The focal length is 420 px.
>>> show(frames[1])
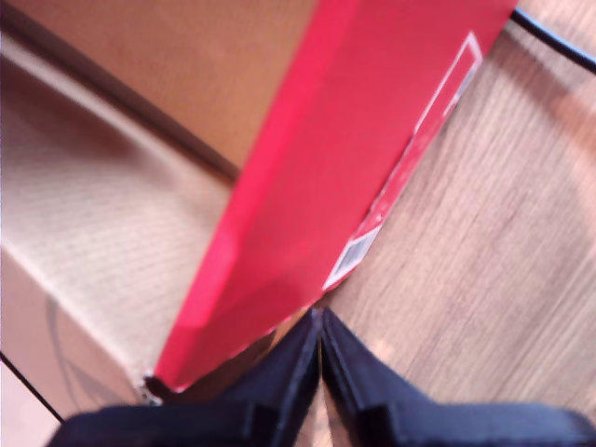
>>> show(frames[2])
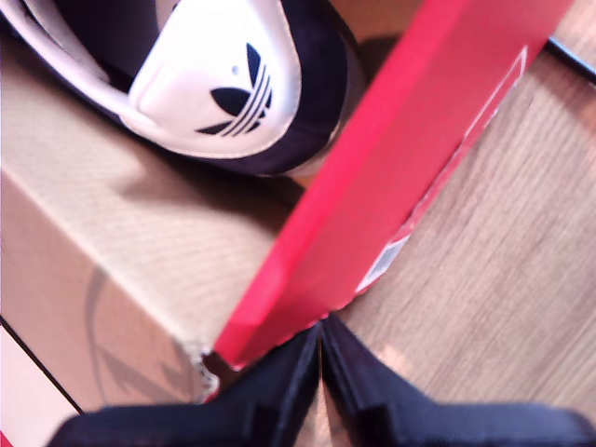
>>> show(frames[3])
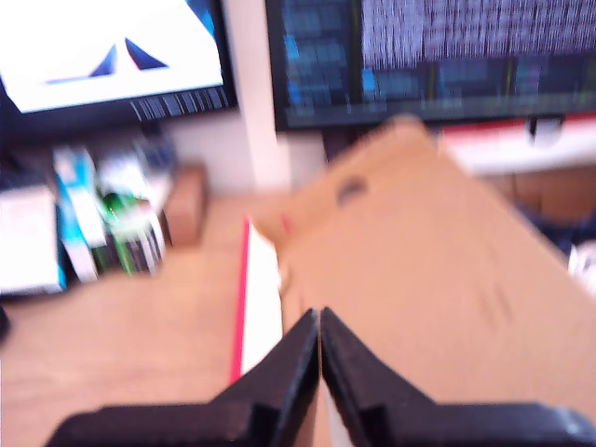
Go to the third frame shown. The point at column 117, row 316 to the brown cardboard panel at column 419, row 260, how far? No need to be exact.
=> about 29 centimetres
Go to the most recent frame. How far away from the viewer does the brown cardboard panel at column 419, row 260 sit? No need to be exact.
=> about 32 centimetres
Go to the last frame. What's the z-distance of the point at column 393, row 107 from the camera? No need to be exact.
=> about 47 centimetres
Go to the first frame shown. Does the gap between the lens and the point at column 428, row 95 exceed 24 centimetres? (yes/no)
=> no
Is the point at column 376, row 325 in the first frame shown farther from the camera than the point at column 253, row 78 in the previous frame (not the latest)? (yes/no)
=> yes
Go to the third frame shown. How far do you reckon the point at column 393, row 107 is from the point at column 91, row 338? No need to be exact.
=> about 39 centimetres
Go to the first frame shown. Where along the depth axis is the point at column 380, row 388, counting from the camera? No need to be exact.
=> about 8 centimetres
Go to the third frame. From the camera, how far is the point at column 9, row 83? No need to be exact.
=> about 42 centimetres
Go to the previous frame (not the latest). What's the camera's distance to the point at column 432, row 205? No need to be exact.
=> about 18 centimetres
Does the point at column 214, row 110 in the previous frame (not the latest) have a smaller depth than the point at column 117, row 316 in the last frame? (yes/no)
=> yes
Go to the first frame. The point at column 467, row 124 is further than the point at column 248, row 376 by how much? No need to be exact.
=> about 8 centimetres
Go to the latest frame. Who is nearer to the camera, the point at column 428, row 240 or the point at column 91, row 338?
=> the point at column 428, row 240
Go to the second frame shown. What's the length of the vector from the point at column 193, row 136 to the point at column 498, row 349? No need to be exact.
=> about 14 centimetres
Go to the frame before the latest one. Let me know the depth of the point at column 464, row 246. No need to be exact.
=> about 17 centimetres
